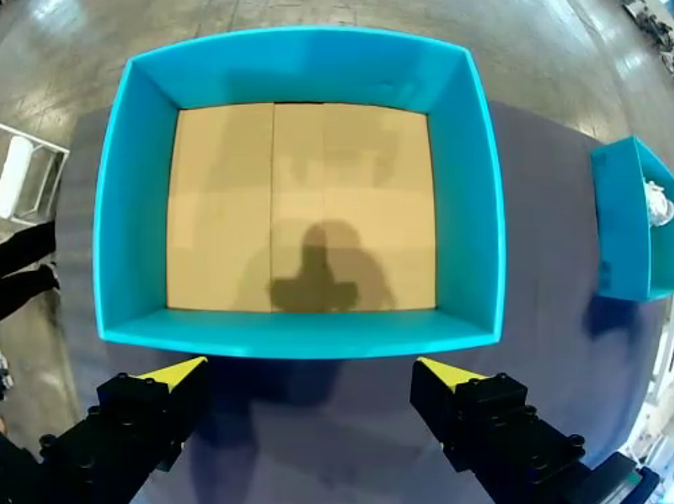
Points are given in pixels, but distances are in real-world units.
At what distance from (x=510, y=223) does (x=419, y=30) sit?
0.360 m

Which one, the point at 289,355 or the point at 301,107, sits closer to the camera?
the point at 289,355

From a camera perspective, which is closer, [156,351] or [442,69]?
[442,69]

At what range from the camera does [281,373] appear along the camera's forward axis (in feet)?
1.115

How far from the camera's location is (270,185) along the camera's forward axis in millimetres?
340

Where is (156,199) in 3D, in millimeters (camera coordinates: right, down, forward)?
(-224, -68, 299)

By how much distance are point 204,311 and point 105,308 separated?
13.9cm

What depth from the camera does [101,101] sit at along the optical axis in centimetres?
31.4

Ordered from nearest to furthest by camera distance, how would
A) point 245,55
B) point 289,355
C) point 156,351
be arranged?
point 289,355 < point 245,55 < point 156,351

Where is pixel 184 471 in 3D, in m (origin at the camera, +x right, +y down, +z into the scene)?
(-0.248, 0.374, 0.321)

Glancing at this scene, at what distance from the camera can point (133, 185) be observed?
24.7 centimetres

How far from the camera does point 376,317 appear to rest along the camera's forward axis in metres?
0.322

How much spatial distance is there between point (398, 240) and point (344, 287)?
0.090 m

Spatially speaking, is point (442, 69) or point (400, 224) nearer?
point (442, 69)

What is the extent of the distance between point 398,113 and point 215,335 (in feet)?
1.161

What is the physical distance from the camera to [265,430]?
1.102ft

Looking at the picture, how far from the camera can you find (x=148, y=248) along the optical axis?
284mm

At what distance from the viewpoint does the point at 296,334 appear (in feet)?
0.806

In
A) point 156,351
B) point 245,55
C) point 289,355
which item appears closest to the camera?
point 289,355

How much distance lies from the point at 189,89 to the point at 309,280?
293 millimetres

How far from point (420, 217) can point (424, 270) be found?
0.222 ft

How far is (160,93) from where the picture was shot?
0.886ft

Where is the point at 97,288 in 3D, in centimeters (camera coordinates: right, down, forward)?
(-21.8, 3.3, 19.0)
